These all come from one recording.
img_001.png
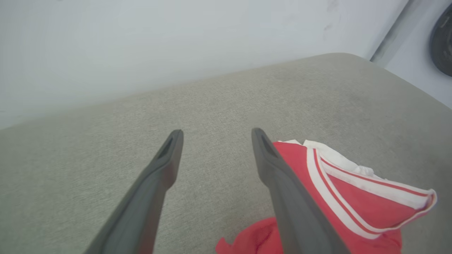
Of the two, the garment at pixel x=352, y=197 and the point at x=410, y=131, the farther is the point at x=410, y=131.
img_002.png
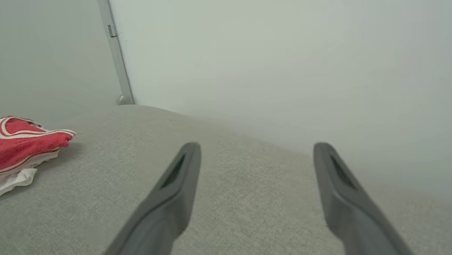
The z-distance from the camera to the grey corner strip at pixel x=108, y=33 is 89 centimetres.
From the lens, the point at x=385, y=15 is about 41 centimetres away.
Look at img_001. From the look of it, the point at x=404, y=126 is 34 centimetres from the camera.
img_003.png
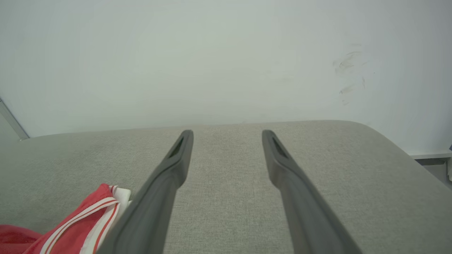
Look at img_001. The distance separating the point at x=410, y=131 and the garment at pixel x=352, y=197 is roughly 28 centimetres.
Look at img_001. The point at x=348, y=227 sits 17 centimetres from the camera.
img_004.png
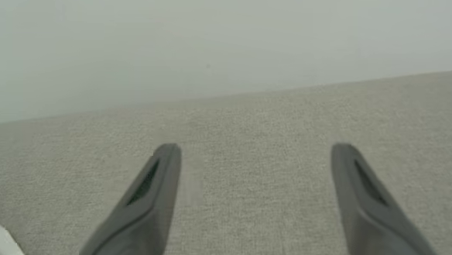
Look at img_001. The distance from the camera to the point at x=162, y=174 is 8 centimetres.
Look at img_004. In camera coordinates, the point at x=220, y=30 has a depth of 58 centimetres.
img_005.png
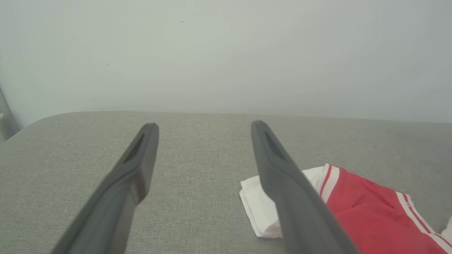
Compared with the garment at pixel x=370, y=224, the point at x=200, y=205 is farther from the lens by 7 centimetres.
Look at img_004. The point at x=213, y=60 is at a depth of 60 centimetres.
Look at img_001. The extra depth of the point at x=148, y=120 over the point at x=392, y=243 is 14 centimetres.
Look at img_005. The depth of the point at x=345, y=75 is 66 centimetres.
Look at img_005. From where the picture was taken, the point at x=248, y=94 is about 67 centimetres away.
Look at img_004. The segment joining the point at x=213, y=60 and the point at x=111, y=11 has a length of 17 centimetres.
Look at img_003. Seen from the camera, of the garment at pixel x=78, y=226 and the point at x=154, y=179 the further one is the garment at pixel x=78, y=226.
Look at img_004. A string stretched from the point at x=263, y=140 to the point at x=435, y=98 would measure 18 centimetres.
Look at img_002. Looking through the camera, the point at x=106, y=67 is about 91 centimetres away.
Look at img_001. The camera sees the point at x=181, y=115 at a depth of 33 centimetres.
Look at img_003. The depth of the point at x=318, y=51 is 54 centimetres.
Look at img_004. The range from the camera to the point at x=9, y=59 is 62 centimetres.
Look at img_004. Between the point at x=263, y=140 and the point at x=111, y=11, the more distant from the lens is the point at x=111, y=11.
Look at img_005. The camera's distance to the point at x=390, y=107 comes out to 71 centimetres.
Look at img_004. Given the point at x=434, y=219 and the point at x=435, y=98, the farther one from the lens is the point at x=435, y=98.
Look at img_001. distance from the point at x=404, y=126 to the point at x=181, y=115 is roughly 45 centimetres
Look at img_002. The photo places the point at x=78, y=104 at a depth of 88 centimetres.
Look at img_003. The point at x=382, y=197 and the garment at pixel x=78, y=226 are 43 centimetres apart.
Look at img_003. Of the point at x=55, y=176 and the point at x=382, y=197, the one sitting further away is the point at x=55, y=176.
